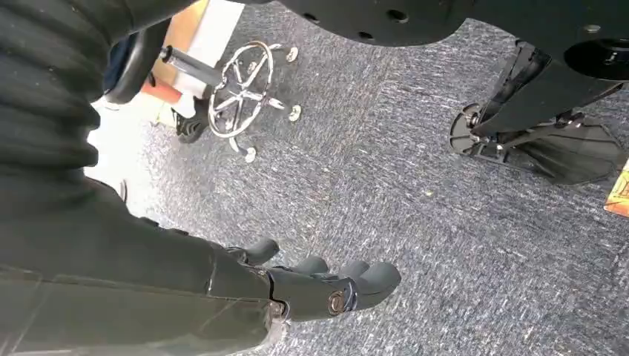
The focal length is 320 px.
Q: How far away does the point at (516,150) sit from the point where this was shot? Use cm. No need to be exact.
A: 56
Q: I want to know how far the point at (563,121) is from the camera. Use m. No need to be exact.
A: 0.33
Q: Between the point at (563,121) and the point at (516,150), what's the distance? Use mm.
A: 245
